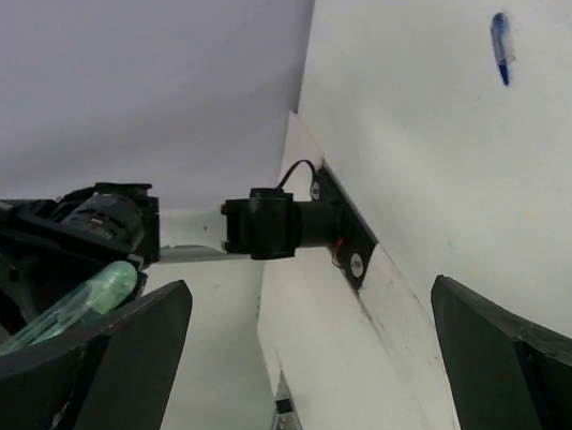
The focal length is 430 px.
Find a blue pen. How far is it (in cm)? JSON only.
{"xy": [500, 25], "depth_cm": 29.8}
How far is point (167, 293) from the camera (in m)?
0.127
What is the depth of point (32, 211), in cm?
25.9
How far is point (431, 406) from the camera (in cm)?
39.6
